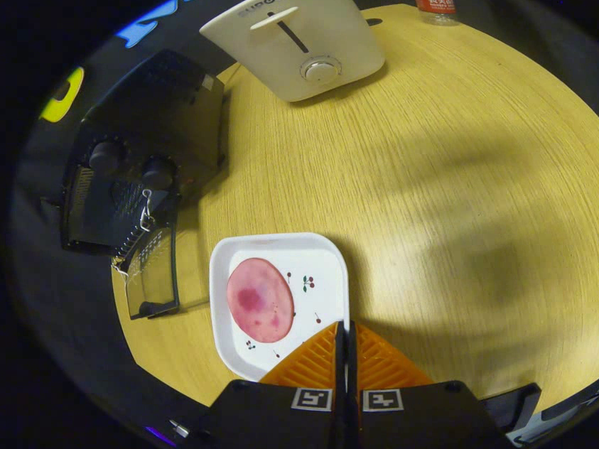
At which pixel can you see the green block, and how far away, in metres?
I don't see any green block in this image.
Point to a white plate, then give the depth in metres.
(325, 263), 0.17m
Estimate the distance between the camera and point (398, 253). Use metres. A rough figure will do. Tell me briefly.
Approximately 0.14m.
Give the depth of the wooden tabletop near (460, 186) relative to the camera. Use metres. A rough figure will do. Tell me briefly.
Around 0.12m.
